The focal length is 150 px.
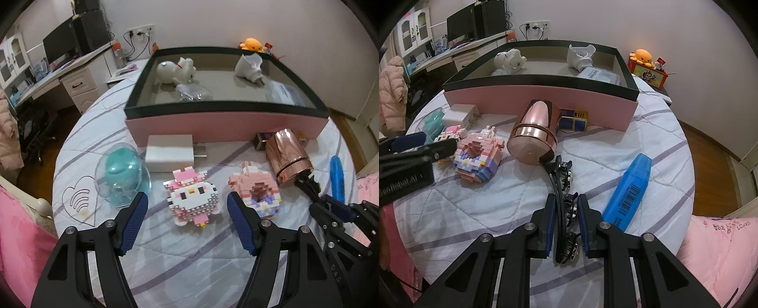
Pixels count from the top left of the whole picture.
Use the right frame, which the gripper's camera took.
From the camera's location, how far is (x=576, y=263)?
93 millimetres

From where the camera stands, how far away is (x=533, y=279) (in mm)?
83

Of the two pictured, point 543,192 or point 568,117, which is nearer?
point 543,192

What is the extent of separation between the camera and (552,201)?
0.100m

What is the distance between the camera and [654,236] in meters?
0.061

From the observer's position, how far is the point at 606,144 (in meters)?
0.158

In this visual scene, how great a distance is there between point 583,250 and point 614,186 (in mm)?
64

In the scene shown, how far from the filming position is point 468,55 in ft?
2.266

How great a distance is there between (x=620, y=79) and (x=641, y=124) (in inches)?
3.08

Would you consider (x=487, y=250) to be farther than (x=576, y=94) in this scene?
No

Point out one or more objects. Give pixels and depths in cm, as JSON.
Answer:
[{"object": "small blue-and-gold box", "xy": [571, 119], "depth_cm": 15.7}, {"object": "blue highlighter", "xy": [630, 189], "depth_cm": 11.5}, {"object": "black hair clip", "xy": [562, 189], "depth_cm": 12.3}, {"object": "round tabletop", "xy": [616, 151], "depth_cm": 15.3}, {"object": "rose-gold metal cup", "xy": [534, 132], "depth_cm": 11.6}]

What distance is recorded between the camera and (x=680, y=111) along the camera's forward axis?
1.195 metres

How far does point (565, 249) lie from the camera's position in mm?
93

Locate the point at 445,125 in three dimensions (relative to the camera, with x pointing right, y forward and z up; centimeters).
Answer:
(-18.3, 16.0, 5.6)

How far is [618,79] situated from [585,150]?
0.436 feet

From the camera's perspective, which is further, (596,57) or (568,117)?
(596,57)

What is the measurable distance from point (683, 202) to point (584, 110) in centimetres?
15.8

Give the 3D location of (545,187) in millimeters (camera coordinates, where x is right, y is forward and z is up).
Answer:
(-18, 128, -22)
